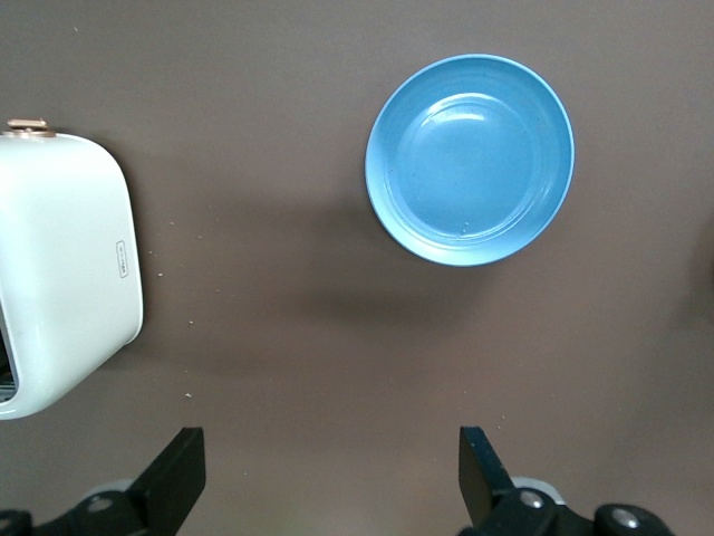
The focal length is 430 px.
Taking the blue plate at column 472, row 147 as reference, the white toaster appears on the left side in the photo.
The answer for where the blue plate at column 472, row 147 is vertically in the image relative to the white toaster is up.
